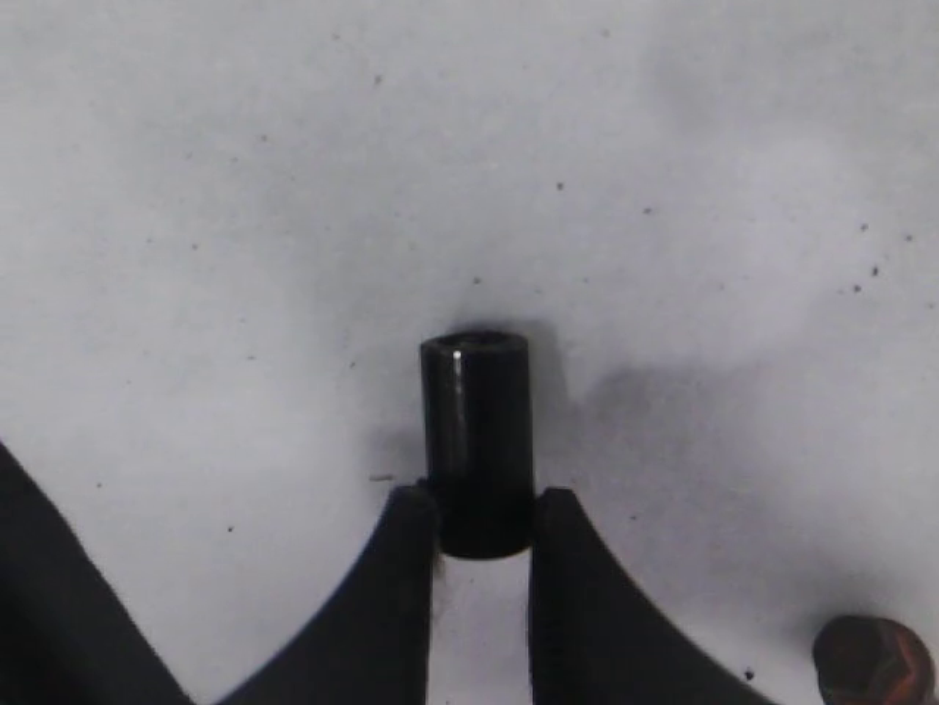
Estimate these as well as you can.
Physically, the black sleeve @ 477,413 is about 0.04 metres in length.
